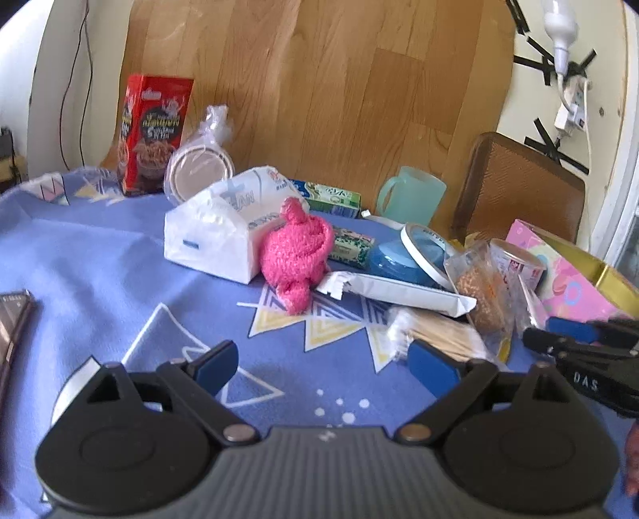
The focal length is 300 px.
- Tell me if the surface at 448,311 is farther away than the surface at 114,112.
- No.
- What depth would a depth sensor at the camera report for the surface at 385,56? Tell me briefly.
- The surface at 385,56 sits 0.387 metres from the camera.
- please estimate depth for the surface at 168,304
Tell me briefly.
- Relative to the camera, the surface at 168,304 sits at a depth of 0.170 metres.
